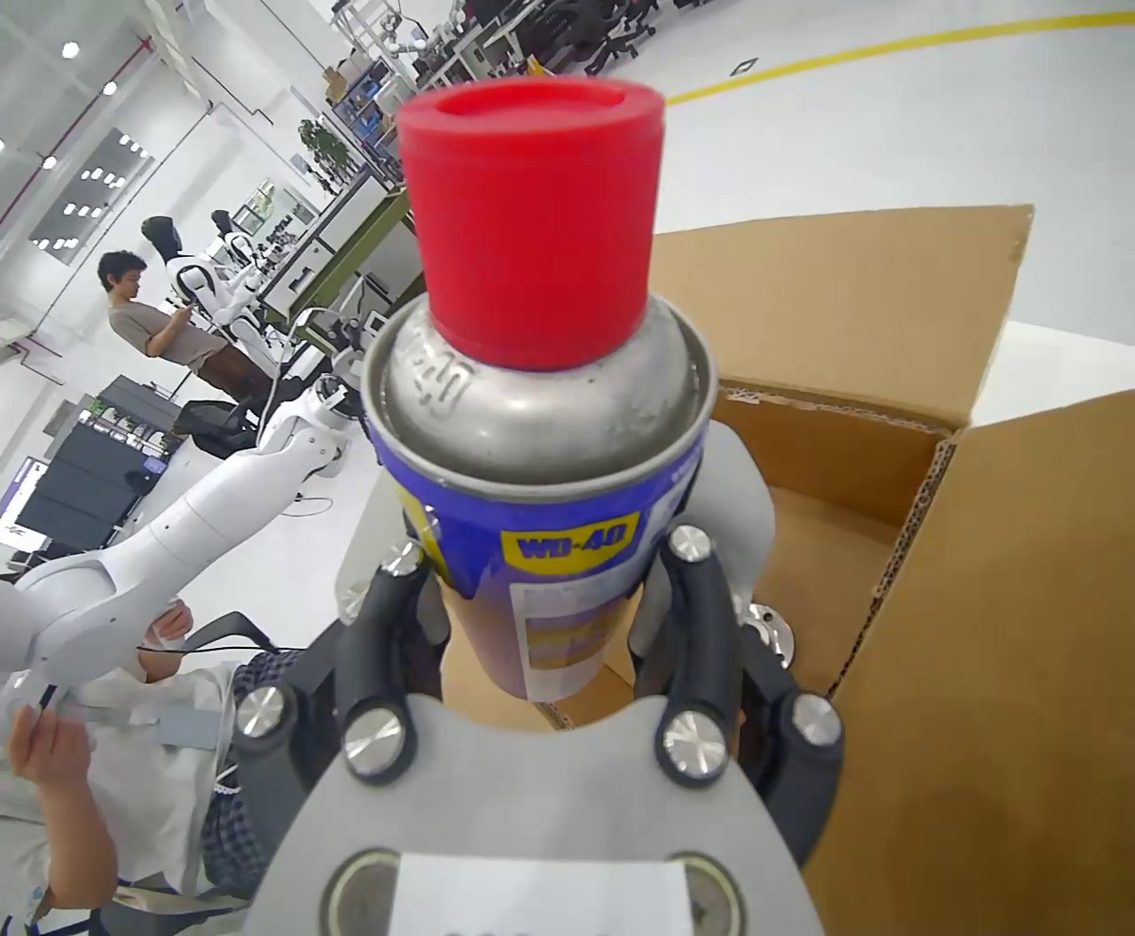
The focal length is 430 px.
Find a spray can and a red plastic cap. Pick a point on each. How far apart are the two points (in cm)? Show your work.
Spray can: pixel (537, 401), depth ≈ 6.2 cm
Red plastic cap: pixel (534, 180), depth ≈ 4.5 cm
Offset in the image plane ≈ 2.2 cm
Depth offset = 6.2 - 4.5 = 1.7 cm
Distance = √(offset in the image plane² + depth offset²) = √(2.2² + 1.7²) = 2.8 cm
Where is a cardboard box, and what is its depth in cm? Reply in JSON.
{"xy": [951, 576], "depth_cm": 16.0}
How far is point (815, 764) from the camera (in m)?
0.062
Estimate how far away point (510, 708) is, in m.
0.258
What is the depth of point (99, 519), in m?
3.631
